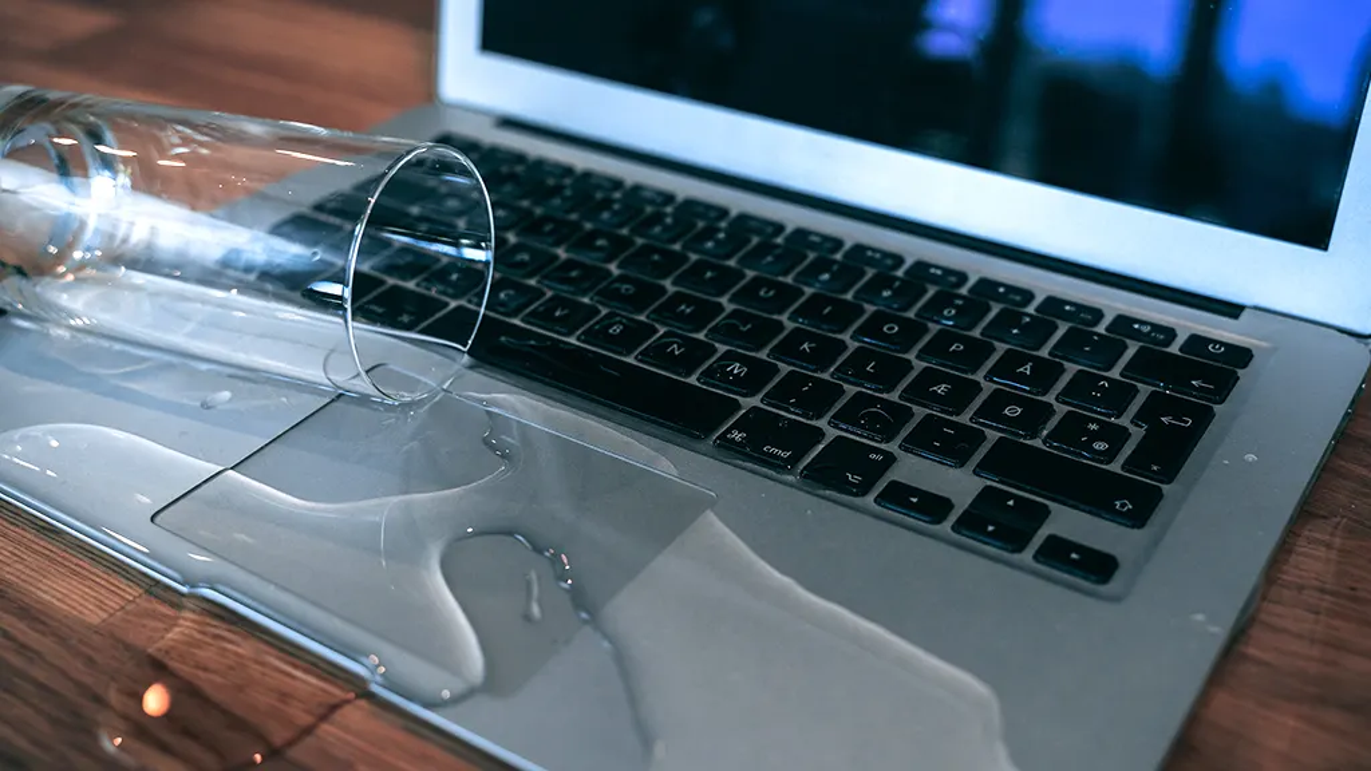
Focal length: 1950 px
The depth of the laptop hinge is five hundred sixty-six millimetres.
